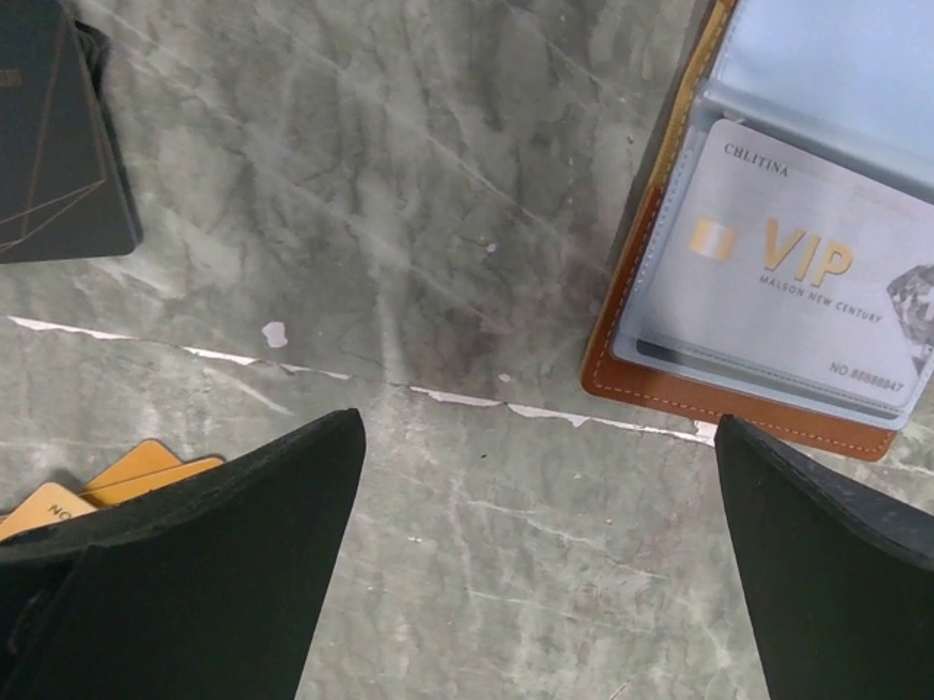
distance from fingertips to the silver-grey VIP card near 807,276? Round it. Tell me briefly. approx 8 centimeters
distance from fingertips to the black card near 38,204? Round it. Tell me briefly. approx 12 centimeters
